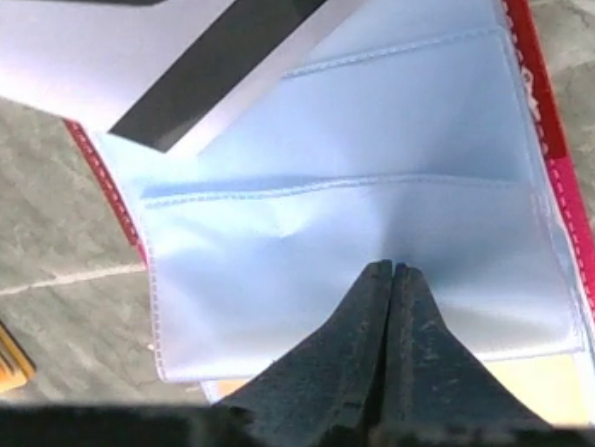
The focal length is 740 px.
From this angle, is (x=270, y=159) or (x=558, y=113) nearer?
(x=558, y=113)

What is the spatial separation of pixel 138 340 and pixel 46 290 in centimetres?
2.7

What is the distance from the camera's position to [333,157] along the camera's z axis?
5.79 inches

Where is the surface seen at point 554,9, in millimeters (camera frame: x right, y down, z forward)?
(46, -38, 125)

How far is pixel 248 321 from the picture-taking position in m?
0.168

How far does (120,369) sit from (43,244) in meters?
0.040

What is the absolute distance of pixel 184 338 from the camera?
177 mm

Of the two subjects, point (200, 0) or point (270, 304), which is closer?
point (200, 0)

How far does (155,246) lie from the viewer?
0.569ft

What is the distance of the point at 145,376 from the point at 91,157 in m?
0.064

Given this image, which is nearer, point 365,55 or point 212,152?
point 365,55

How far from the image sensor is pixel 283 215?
6.15 inches

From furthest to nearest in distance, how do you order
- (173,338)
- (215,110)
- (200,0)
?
(173,338) → (215,110) → (200,0)

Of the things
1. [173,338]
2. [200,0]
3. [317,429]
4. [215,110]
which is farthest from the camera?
[173,338]

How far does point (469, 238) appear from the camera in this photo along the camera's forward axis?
13.9cm

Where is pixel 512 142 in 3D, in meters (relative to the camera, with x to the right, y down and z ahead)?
(0.040, -0.015, 0.133)

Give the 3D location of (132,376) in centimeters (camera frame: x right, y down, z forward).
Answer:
(-4.3, 4.1, 21.1)

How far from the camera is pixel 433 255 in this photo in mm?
143

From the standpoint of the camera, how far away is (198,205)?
0.164 metres

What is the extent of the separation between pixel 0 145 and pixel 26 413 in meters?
0.164

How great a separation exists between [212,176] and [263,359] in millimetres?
43

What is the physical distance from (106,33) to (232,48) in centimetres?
2.1

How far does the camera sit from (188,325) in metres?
0.176
